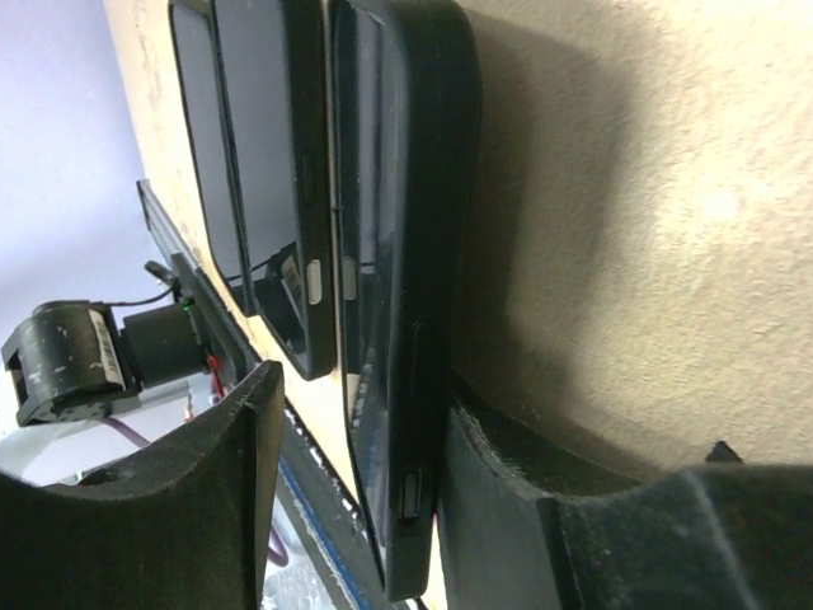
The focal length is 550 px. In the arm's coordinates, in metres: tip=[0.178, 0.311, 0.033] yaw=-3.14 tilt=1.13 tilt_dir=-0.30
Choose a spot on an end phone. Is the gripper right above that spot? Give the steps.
End phone: at (408, 229)
Where the gripper would land: (422, 347)
Gap right in the picture ≈ 0.030 m (as if seen from straight overhead; perspective puts the point's pixel left of the landing spot)
Gap up in the picture ≈ 0.057 m
Picture right, in the arm's axes = (cos(yaw), sin(yaw)) = (cos(-3.14), sin(-3.14)) = (-1.000, -0.002)
Picture up, in the arm's axes = (-sin(yaw), cos(yaw)) = (0.002, -1.000)
Move = gap right × picture right + gap up × picture up = 0.030 × (-1.000, -0.002) + 0.057 × (0.002, -1.000) = (-0.030, -0.057) m
Goal = tip + move = (0.178, 0.311) + (-0.030, -0.057) = (0.148, 0.254) m
Length of the move = √((-0.030)² + (-0.057)²) = 0.064 m
Lined up (within 0.02 m)? 0.064 ≥ 0.02, so no
